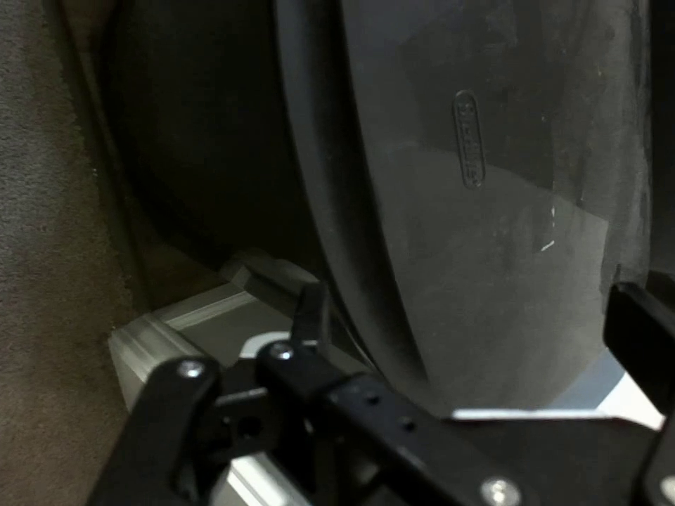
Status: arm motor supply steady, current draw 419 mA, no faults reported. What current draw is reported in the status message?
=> The reported current draw is 419 mA.
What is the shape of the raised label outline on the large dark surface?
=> The outline is a narrow, elongated shape with rounded ends.
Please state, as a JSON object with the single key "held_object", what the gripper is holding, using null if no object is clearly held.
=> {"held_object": null}
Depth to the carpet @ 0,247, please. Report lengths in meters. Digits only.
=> 0.640
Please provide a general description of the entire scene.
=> The photo shows a close view of a large, dark, smooth object with a curved edge and a small raised label on its surface. Black mechanical parts with metal screws extend across the lower part of the view, near a pale grey metallic-looking piece. A rough, brownish-grey surface resembling carpet runs along the left side.
